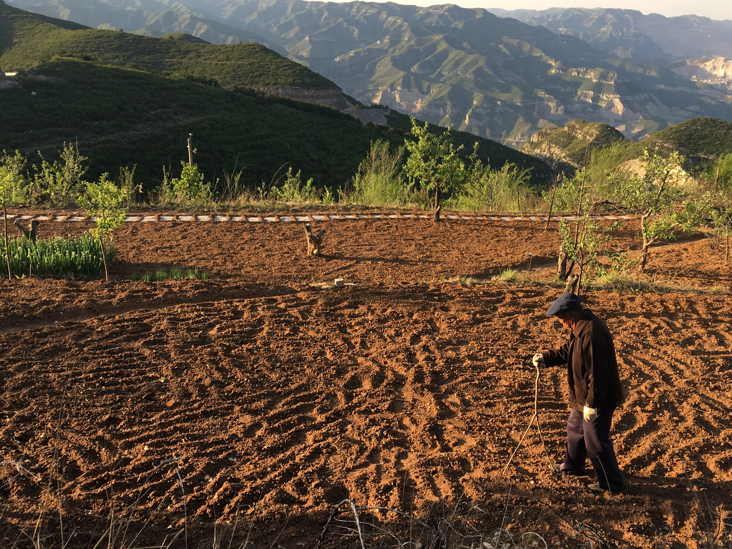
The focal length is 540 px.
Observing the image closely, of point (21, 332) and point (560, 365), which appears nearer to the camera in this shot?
point (560, 365)

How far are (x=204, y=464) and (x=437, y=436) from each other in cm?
182

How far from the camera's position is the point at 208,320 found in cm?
663

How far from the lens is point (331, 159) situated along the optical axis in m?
39.6

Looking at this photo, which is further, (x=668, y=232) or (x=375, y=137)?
(x=375, y=137)

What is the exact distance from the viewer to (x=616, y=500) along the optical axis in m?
3.71

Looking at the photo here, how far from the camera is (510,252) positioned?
10.6 m

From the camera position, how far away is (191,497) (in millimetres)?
3678

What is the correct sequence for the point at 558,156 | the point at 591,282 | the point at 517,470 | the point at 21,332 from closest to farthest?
1. the point at 517,470
2. the point at 21,332
3. the point at 591,282
4. the point at 558,156

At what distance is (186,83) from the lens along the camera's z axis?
46.2m

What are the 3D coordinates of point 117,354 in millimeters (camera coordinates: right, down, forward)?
(-2503, 818, 5691)

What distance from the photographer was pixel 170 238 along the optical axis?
35.4 ft

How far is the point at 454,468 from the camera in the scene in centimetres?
404

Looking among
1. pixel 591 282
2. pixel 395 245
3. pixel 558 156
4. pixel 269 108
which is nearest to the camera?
pixel 591 282

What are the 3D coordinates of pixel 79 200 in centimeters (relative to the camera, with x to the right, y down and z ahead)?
(-427, -111, 847)

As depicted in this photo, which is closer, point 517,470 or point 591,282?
point 517,470

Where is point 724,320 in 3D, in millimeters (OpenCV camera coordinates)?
(4725, 605, 6815)

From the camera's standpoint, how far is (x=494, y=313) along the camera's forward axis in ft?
23.1

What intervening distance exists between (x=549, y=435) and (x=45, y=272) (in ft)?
23.9

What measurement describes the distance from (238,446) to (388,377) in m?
1.68

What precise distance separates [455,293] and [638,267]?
14.1 ft

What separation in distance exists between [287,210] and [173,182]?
3.50m

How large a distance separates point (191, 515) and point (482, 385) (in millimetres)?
2927
